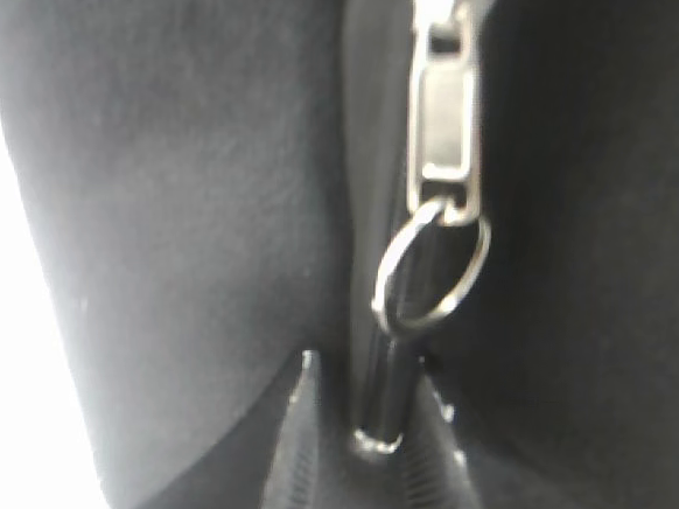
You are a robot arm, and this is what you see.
Seen from the camera, pixel 280,281 lies further off than pixel 445,379 by about 0.8 inches.
Of pixel 614,395 and pixel 137,444, the camera is farther from pixel 137,444.
The distance from the camera to pixel 117,235 is 4.9 inches.
Relative to the camera, pixel 567,354 sits at a depth of 4.6 inches.
